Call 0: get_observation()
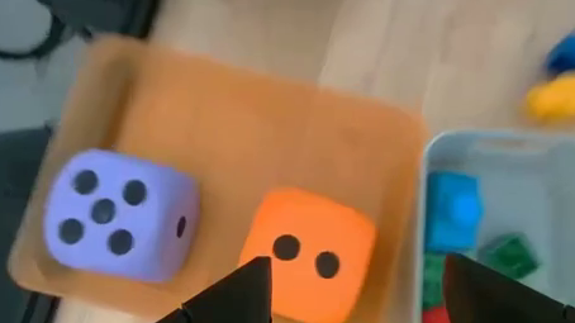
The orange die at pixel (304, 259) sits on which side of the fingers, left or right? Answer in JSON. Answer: {"estimate": "left"}
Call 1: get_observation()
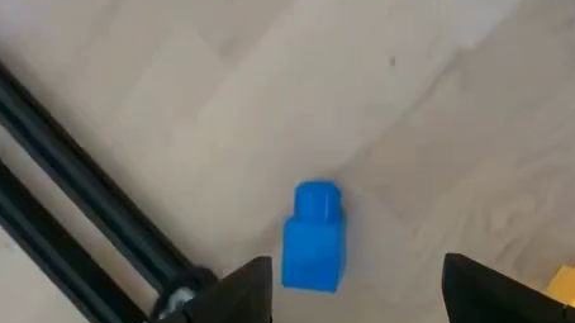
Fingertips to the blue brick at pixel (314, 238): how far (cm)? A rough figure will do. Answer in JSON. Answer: {"estimate_cm": 12}
